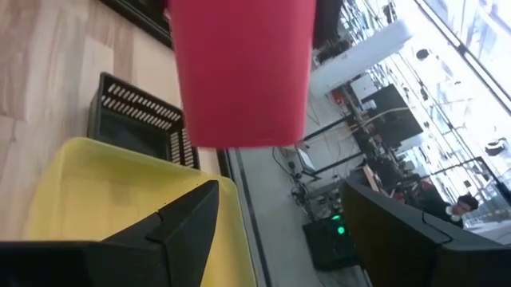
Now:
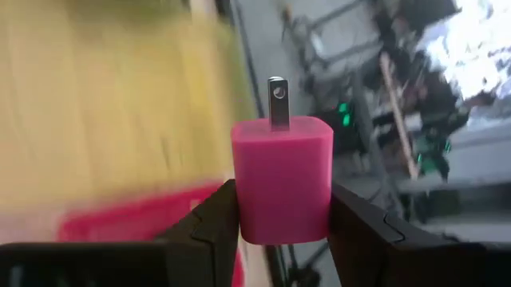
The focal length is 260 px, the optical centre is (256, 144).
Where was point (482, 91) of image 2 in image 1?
[468, 193]
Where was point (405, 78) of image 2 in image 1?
[390, 188]
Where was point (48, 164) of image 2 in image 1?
out of view
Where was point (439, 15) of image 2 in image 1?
[407, 131]
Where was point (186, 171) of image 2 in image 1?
out of view
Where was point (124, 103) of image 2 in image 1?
hidden
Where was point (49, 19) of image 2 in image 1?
[95, 193]
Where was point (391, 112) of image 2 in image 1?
hidden
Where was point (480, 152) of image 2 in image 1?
hidden
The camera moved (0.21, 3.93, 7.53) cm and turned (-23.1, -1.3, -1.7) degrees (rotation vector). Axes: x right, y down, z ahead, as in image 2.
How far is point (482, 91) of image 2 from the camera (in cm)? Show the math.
Same point in image 1: (468, 193)
Lens distortion: small
With the camera's turn undone = (468, 193) rotated by (23.1, 1.3, 1.7) degrees = (478, 93)
Disparity in x = 478 - 482 = -4 px, too small to triangulate
Depth by eye ≈ 248.1 cm
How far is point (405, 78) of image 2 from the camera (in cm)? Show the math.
Same point in image 1: (390, 188)
Lens distortion: small
With the camera's turn undone = (390, 188) rotated by (23.1, 1.3, 1.7) degrees = (399, 86)
Disparity in y = 86 - 78 = 8 px, too small to triangulate
Depth by eye ≈ 252.6 cm
